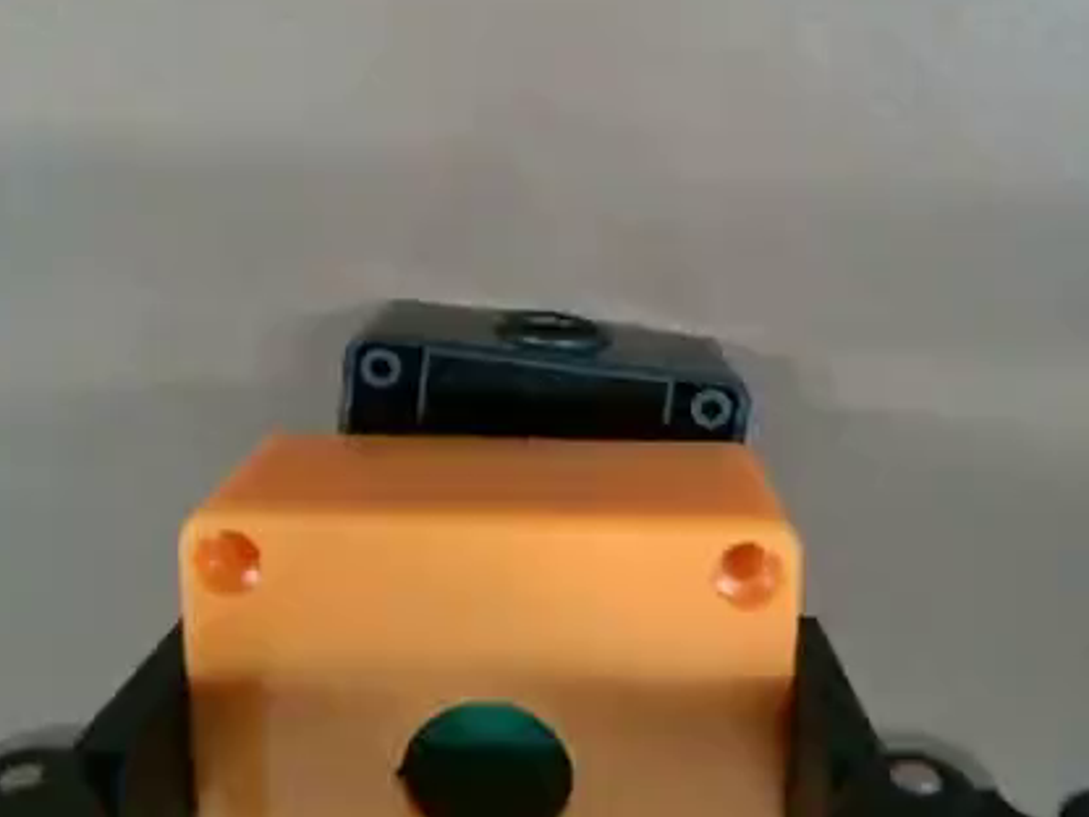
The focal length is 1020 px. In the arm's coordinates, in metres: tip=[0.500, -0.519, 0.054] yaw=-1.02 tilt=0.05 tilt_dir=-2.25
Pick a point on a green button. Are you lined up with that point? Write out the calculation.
Green button: pixel (490, 765)
Where the gripper would land: (505, 642)
Gap right in the image ≈ -0.001 m
Gap up in the image ≈ -0.002 m
Image right, in the arm's axes = (cos(yaw), sin(yaw)) = (cos(-1.02), sin(-1.02)) = (0.523, -0.852)
Image up, in the arm's axes = (-sin(yaw), cos(yaw)) = (0.852, 0.523)
Move = gap right × image right + gap up × image up = -0.001 × (0.523, -0.852) + (-0.002) × (0.852, 0.523) = (-0.002, 0.000) m
New position = tip + move = (0.500, -0.519) + (-0.002, 0.000) = (0.498, -0.519) m
Distance to move = √((-0.002)² + 0.000²) = 0.002 m
Lined up (within 0.02 m)? 0.002 < 0.02, so yes
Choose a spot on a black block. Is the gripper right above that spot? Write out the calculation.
Black block: pixel (543, 381)
Where the gripper would land: (505, 642)
Gap right in the image ≈ 0.005 m
Gap up in the image ≈ 0.035 m
Image right, in the arm's axes = (cos(yaw), sin(yaw)) = (cos(-1.02), sin(-1.02)) = (0.523, -0.852)
Image up, in the arm's axes = (-sin(yaw), cos(yaw)) = (0.852, 0.523)
Move = gap right × image right + gap up × image up = 0.005 × (0.523, -0.852) + 0.035 × (0.852, 0.523) = (0.032, 0.014) m
New position = tip + move = (0.500, -0.519) + (0.032, 0.014) = (0.532, -0.505) m
Distance to move = √(0.032² + 0.014²) = 0.035 m
Lined up (within 0.02 m)? 0.035 ≥ 0.02, so no
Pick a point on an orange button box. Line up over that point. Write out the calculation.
Orange button box: pixel (490, 548)
Where the gripper would land: (505, 642)
Gap right in the image ≈ 0.000 m
Gap up in the image ≈ 0.028 m
Image right, in the arm's axes = (cos(yaw), sin(yaw)) = (cos(-1.02), sin(-1.02)) = (0.523, -0.852)
Image up, in the arm's axes = (-sin(yaw), cos(yaw)) = (0.852, 0.523)
Move = gap right × image right + gap up × image up = 0.000 × (0.523, -0.852) + 0.028 × (0.852, 0.523) = (0.024, 0.015) m
New position = tip + move = (0.500, -0.519) + (0.024, 0.015) = (0.524, -0.504) m
Distance to move = √(0.024² + 0.015²) = 0.028 m
Already lined up (within 0.02 m)? 0.028 ≥ 0.02, so no
